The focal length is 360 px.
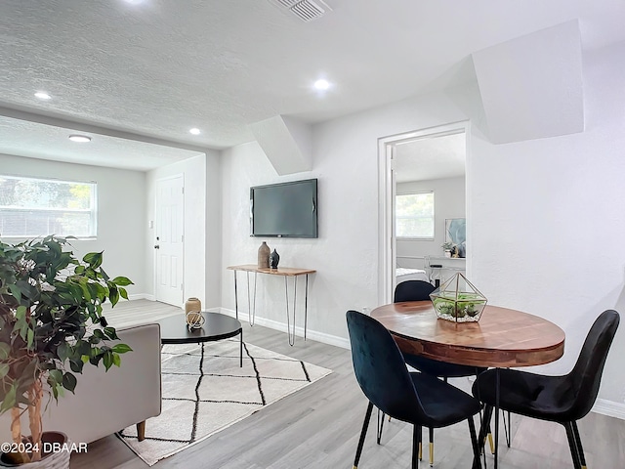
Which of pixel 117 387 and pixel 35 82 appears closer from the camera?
pixel 117 387

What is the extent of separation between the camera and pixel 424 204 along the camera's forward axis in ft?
25.5

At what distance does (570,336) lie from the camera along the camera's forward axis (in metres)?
2.54

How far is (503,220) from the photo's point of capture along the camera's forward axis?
2.83 metres

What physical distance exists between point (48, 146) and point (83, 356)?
482cm

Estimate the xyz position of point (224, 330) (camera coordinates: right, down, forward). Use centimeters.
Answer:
(-73, 79, 298)

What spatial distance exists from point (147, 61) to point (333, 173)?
2.05 metres

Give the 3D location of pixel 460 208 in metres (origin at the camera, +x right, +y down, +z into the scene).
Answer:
(2.92, -0.51, 7.16)

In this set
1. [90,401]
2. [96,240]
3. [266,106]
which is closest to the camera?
[90,401]

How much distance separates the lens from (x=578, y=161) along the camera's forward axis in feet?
8.25

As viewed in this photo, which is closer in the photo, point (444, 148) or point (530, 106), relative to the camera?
point (530, 106)

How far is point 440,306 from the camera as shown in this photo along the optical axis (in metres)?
1.85

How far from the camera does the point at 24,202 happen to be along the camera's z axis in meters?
5.49

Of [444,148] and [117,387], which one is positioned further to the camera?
[444,148]

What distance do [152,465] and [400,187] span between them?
7.26 meters

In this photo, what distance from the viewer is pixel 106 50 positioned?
245cm

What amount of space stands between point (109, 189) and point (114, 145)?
6.06 feet

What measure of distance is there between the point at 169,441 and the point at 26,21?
2.56 meters

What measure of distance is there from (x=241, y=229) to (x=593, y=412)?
4156mm

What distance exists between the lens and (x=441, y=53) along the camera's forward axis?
2.50m

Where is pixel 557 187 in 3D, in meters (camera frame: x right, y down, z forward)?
(1.75, -0.34, 2.60)

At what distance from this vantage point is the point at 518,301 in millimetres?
2762

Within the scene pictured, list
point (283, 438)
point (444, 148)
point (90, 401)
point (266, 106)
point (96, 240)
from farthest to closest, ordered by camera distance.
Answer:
1. point (96, 240)
2. point (444, 148)
3. point (266, 106)
4. point (283, 438)
5. point (90, 401)
